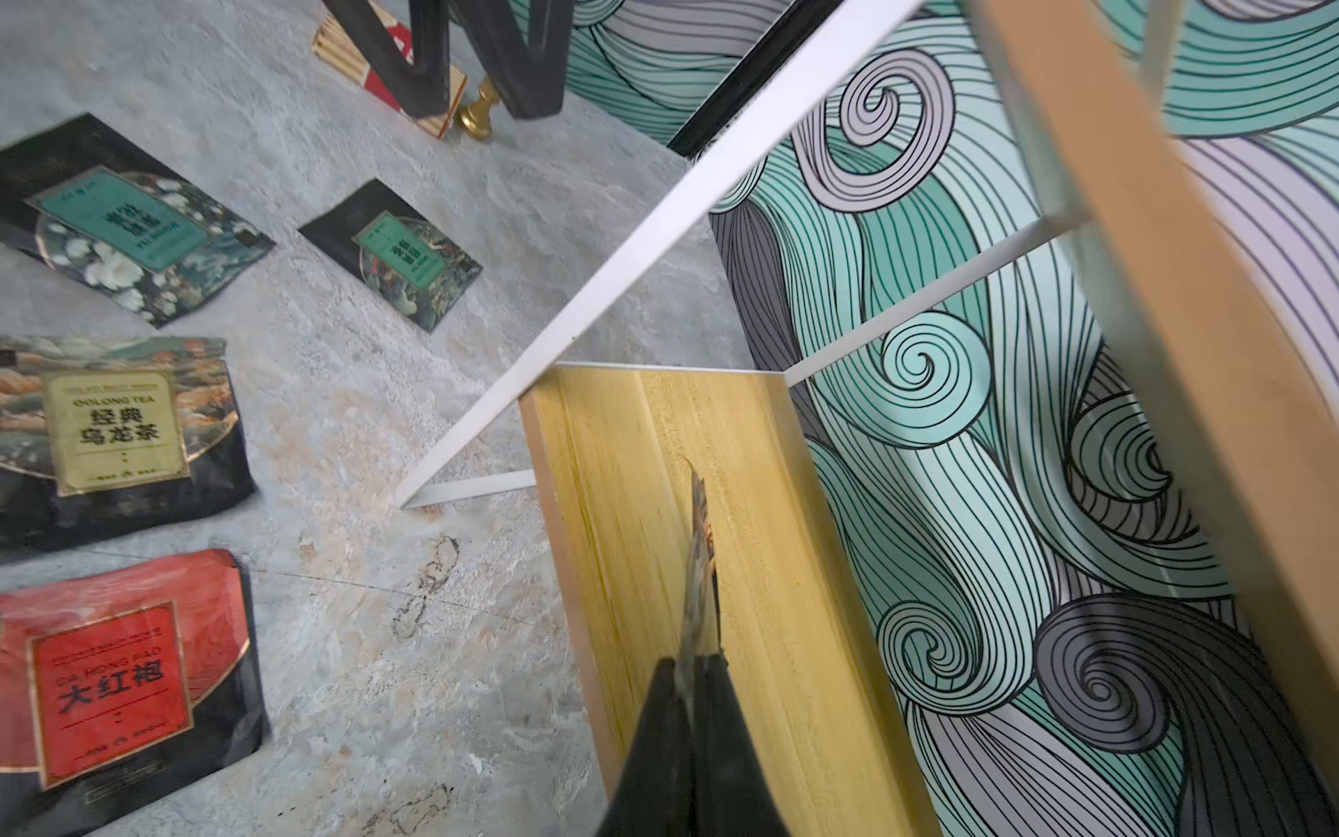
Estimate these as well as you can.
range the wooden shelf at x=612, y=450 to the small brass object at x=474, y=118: 353 millimeters
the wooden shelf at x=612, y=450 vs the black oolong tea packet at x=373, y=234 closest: The wooden shelf
